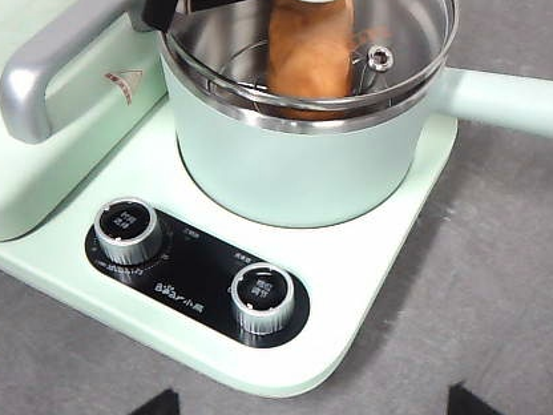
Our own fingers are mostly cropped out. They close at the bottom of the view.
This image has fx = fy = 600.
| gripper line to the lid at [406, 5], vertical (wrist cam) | Up: 8.5 cm |
